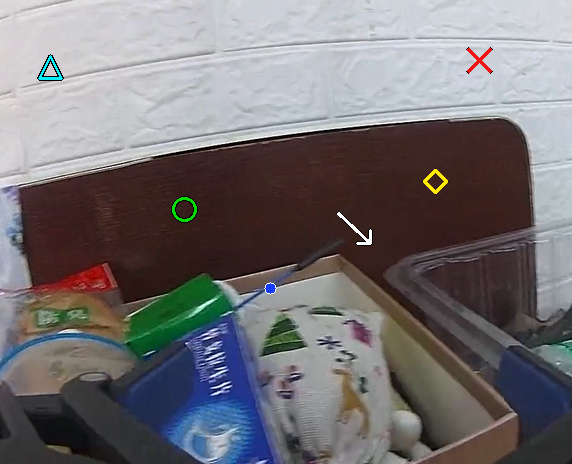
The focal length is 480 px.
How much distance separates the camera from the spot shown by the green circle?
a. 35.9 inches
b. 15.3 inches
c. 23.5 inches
b.
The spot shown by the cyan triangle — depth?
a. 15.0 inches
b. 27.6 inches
a.
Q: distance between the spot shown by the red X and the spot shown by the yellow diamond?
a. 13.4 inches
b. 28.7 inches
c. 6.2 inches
c.
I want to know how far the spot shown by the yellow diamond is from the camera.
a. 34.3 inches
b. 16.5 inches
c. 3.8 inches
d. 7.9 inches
b.
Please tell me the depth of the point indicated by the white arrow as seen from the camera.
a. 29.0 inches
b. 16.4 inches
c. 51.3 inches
b.
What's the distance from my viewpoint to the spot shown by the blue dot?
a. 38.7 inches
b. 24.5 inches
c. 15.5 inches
c.
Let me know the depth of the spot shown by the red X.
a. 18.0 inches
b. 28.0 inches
a.
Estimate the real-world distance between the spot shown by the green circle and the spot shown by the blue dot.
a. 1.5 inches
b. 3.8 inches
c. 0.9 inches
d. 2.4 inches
b.
